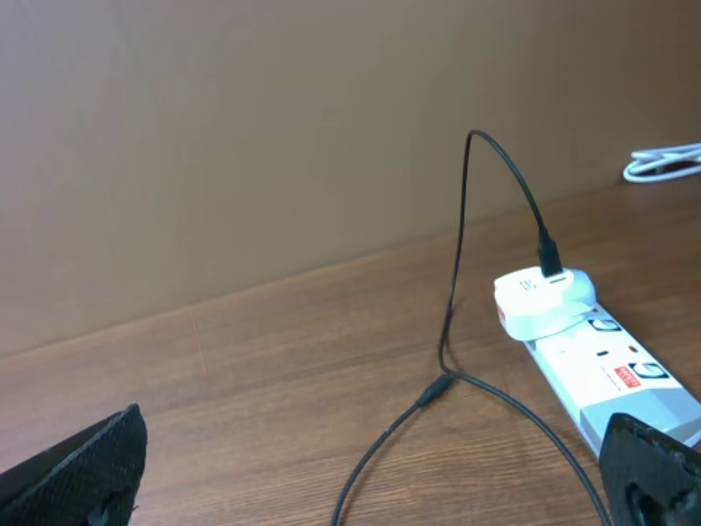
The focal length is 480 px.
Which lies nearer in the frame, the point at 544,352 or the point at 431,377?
the point at 544,352

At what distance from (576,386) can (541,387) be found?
41 mm

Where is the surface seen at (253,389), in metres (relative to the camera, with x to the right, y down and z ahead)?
(-0.091, 0.119, 0.452)

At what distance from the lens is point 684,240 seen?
43.3 centimetres

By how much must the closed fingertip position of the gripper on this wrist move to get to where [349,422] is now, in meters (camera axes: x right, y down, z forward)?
(-0.005, 0.090, 0.274)

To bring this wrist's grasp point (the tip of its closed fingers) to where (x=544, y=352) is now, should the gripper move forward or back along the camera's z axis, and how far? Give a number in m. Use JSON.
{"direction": "forward", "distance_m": 0.238}

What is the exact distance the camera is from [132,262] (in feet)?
2.158

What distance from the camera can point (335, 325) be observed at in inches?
19.91

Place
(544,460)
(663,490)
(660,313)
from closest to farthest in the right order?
(663,490) → (544,460) → (660,313)

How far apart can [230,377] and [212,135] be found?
291 mm

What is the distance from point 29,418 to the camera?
21.34 inches

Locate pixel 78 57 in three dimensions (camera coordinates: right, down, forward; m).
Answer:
(-0.307, -0.232, 0.546)

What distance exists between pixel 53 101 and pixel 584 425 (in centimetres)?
63.7

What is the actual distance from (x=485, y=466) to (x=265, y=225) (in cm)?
42.8

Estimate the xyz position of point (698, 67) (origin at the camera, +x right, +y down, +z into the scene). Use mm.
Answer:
(408, -228, 529)

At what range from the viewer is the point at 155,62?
0.546m

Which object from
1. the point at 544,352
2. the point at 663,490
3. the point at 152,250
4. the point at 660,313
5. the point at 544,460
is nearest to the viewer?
the point at 663,490

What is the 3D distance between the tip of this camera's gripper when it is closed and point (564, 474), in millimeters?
231

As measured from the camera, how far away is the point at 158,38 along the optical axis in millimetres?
535

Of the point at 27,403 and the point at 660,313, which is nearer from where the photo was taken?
the point at 660,313

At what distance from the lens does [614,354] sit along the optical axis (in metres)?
0.305

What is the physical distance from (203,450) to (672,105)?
2.081 ft

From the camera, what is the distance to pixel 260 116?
0.570m

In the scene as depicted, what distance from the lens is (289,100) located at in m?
0.560

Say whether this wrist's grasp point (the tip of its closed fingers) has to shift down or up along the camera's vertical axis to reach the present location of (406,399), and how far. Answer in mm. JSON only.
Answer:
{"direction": "down", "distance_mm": 73}

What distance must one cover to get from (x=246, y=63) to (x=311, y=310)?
0.292 metres

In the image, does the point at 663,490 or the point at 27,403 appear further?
the point at 27,403
